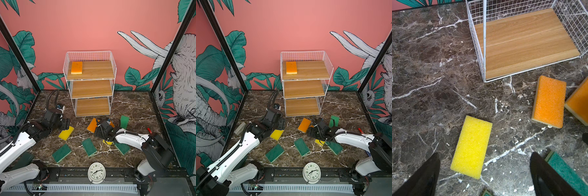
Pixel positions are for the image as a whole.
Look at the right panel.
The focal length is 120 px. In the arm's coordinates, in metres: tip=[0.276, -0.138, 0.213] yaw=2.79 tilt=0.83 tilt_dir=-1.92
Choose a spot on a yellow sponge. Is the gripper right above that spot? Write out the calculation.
Yellow sponge: at (471, 147)
Spot straight below the gripper: (483, 146)
Gap right in the picture: about -0.026 m
Gap up in the picture: about -0.001 m
Picture right, in the arm's axes = (cos(yaw), sin(yaw)) = (cos(2.79), sin(2.79)) = (-0.939, 0.344)
Picture up, in the arm's axes = (-sin(yaw), cos(yaw)) = (-0.344, -0.939)
Move = gap right * picture right + gap up * picture up = -0.026 * (-0.939, 0.344) + (-0.001) * (-0.344, -0.939) = (0.025, -0.008) m
Goal = tip + move = (0.276, -0.138) + (0.025, -0.008) = (0.301, -0.146) m
Length of the move = sqrt(0.025^2 + (-0.008)^2) = 0.026 m
Lined up (within 0.02 m)? 0.026 >= 0.02, so no
